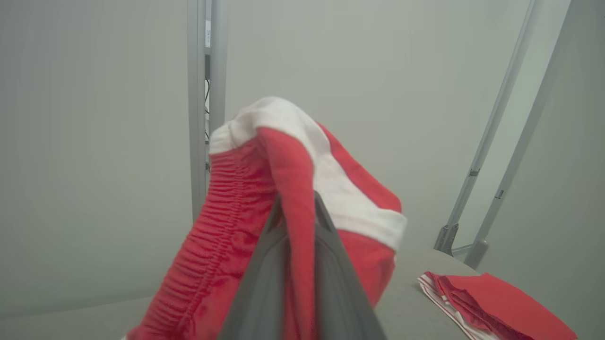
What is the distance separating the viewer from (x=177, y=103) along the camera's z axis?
48.9 cm

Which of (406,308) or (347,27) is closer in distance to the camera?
(406,308)

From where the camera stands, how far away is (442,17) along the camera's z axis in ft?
2.125

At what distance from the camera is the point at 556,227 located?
2.265ft

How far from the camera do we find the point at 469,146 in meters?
0.889

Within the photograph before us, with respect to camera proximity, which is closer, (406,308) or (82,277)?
(406,308)

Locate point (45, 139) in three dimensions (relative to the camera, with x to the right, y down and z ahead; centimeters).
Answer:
(-49.4, -8.1, 42.4)

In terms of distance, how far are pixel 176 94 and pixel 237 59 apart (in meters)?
0.153

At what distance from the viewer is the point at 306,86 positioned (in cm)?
58.6

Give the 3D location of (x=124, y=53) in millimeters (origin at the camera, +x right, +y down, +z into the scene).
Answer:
(-335, -241, 423)

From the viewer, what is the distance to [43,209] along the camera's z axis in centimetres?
46.4

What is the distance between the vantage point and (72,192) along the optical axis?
474 millimetres

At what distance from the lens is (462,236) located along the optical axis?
103.7cm

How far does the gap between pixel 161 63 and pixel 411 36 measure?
0.639 meters

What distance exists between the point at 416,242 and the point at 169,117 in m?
1.008

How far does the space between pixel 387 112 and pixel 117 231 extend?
2.579ft
